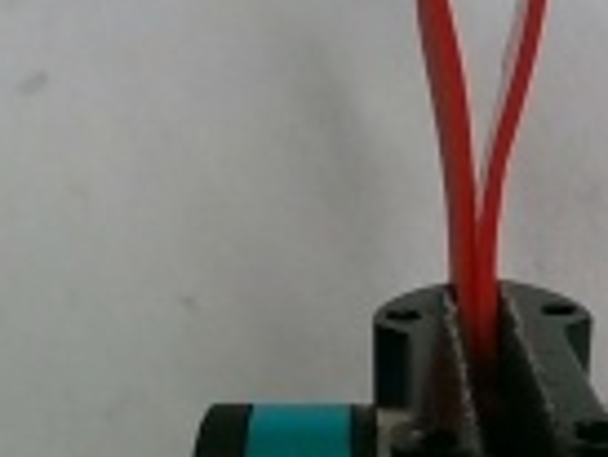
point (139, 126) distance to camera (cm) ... 14.9
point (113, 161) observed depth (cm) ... 14.7
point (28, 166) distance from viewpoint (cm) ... 14.8
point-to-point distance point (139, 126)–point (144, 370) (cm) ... 3.7
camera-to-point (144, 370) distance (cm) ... 13.7
